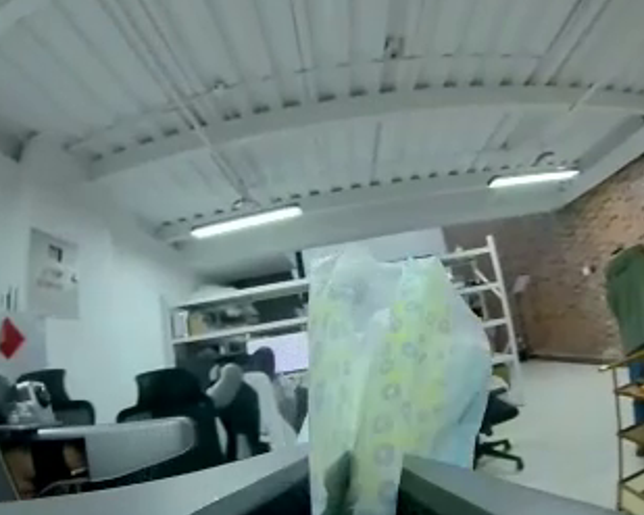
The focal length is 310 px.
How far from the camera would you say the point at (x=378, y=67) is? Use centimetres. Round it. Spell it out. Two hundred seventy-one centimetres.
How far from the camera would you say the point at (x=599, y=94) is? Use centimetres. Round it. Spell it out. Two hundred eighty-nine centimetres.
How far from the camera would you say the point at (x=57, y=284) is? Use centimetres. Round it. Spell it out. Two hundred forty-five centimetres.
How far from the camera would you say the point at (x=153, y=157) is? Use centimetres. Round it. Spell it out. Three hundred eleven centimetres.
